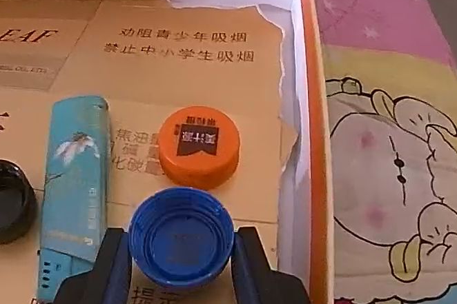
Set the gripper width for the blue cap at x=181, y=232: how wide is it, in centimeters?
around 3.1 cm
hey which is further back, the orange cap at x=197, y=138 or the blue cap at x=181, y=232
the orange cap
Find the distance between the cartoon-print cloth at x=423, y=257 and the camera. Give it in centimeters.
around 13.5 cm
